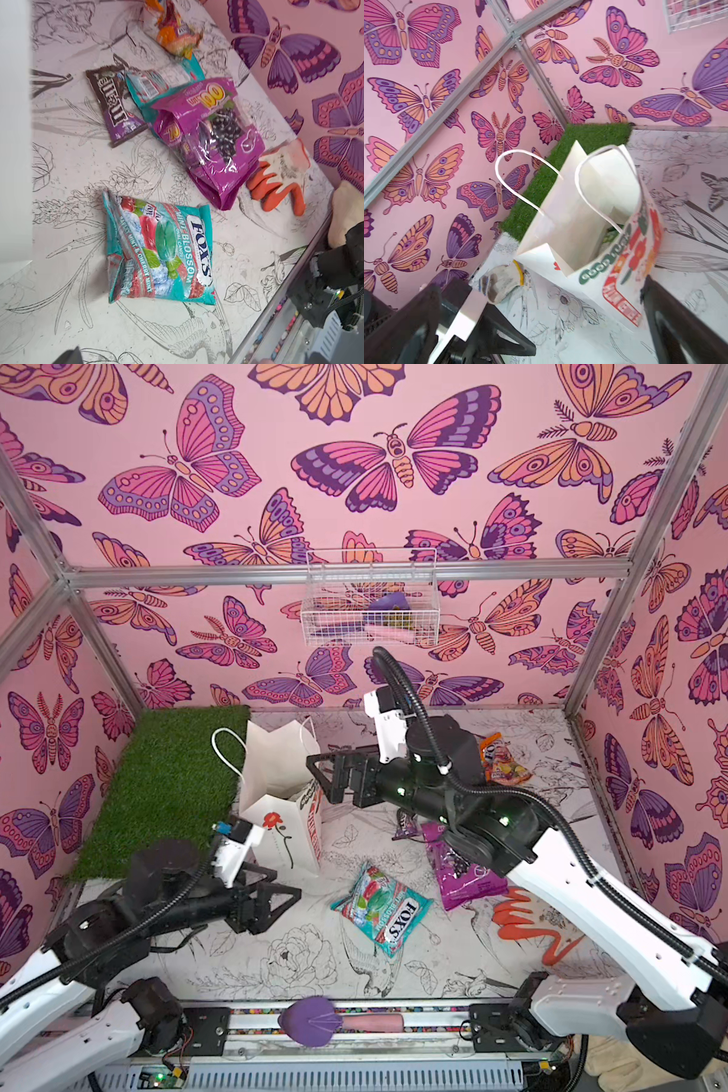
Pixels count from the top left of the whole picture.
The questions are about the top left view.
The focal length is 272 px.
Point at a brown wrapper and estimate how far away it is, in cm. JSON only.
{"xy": [112, 101], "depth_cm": 37.9}
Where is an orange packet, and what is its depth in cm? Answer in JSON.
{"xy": [171, 22], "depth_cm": 49.8}
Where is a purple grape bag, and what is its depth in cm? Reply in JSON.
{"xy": [209, 139], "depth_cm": 39.8}
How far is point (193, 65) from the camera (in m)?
0.51
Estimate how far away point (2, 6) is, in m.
0.08
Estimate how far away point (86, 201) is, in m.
0.33
